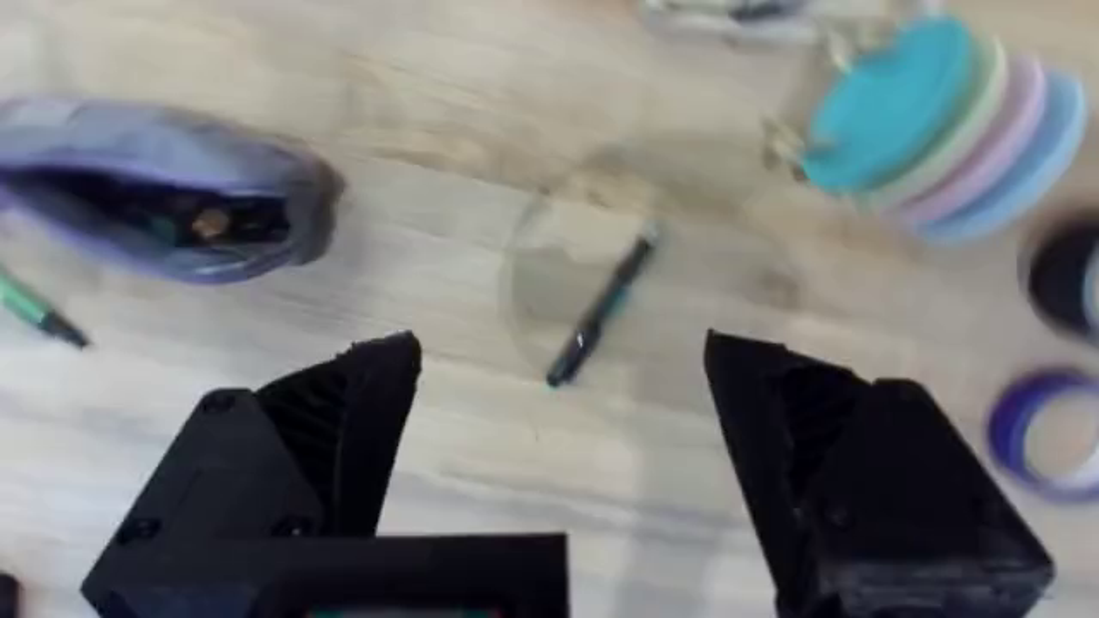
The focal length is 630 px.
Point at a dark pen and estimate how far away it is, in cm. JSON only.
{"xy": [601, 309], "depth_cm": 45.9}
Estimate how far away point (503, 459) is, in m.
0.482
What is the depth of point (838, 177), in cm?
37.4
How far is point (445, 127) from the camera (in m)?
0.445
